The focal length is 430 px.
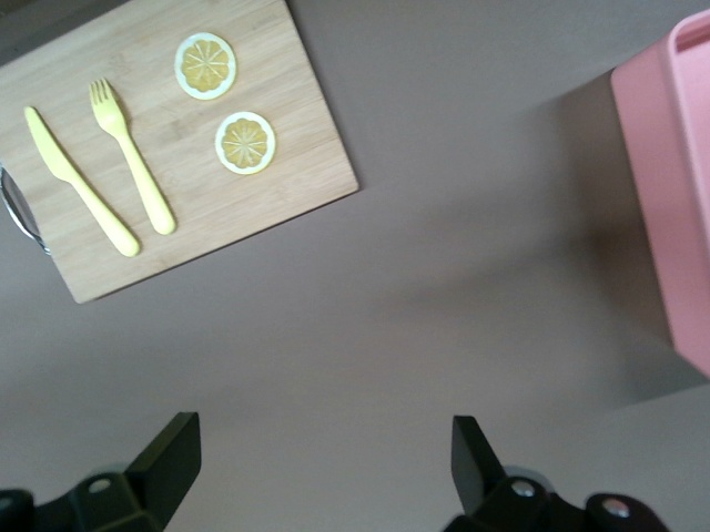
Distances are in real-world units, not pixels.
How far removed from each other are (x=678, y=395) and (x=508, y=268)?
23.5 cm

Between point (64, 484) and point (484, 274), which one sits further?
point (64, 484)

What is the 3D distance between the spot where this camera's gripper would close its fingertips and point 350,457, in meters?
0.37

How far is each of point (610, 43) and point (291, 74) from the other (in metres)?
0.30

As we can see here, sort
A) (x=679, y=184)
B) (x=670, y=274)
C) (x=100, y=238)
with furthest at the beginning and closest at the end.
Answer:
(x=100, y=238) → (x=670, y=274) → (x=679, y=184)

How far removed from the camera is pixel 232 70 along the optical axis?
39.9 centimetres

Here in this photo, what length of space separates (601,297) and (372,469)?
0.32 metres

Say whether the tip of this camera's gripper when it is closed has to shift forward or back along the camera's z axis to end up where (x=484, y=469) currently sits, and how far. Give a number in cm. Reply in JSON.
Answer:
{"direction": "back", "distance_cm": 4.9}

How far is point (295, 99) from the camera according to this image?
1.321 ft

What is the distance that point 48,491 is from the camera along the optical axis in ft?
1.74

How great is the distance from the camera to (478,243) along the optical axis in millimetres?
437

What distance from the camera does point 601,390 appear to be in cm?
46.3

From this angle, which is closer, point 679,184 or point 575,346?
point 679,184

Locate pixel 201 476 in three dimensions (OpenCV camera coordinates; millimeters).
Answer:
(-188, 251, 513)

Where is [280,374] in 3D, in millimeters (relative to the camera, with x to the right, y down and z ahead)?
(-87, 119, 479)

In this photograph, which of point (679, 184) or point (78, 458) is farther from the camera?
point (78, 458)

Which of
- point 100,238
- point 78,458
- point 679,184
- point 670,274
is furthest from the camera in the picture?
point 78,458

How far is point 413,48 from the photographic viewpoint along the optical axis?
402 mm

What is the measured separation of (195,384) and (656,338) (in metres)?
0.50

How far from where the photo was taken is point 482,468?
11.5cm

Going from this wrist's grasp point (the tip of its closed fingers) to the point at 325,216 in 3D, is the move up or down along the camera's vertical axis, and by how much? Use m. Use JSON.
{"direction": "up", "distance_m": 0.112}

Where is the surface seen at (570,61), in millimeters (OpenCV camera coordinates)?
(198, -193, 396)

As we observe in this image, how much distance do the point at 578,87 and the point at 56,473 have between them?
729 mm

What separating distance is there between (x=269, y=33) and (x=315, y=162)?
12.3 cm

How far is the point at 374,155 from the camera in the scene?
425mm

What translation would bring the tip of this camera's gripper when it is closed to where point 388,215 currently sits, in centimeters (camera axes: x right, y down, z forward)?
(4.2, -11.3, 27.2)

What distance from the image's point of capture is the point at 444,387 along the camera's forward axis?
0.47 metres
